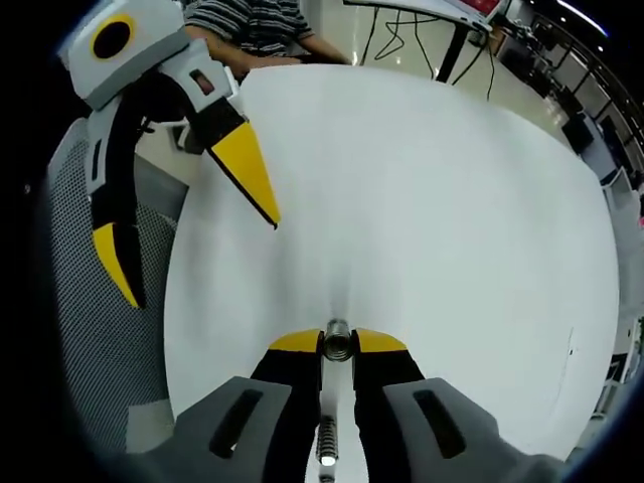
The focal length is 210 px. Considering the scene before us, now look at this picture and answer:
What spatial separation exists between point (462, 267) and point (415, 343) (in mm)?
86

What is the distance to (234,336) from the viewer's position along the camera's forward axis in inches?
6.26

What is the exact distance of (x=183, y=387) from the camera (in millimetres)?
138

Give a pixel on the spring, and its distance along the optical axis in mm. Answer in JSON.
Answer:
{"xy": [339, 341], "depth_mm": 107}

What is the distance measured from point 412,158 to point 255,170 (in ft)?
0.595

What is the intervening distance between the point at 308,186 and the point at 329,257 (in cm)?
7.2

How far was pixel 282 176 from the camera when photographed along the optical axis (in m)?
0.205

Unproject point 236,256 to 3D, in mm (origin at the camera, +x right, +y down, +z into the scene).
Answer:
(-85, 15, 181)

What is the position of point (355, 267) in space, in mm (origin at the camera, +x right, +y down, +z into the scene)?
(21, 23, 178)

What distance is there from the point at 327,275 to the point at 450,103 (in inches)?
12.90

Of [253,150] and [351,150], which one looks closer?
[253,150]

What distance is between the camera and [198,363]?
0.488ft

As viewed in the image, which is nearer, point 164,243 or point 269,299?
point 269,299

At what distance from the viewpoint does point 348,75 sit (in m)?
0.263

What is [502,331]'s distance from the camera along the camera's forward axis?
0.155 m

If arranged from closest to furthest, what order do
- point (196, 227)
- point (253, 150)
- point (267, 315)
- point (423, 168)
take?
1. point (253, 150)
2. point (267, 315)
3. point (196, 227)
4. point (423, 168)

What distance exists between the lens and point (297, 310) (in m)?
0.167

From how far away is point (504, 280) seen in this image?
0.172 m
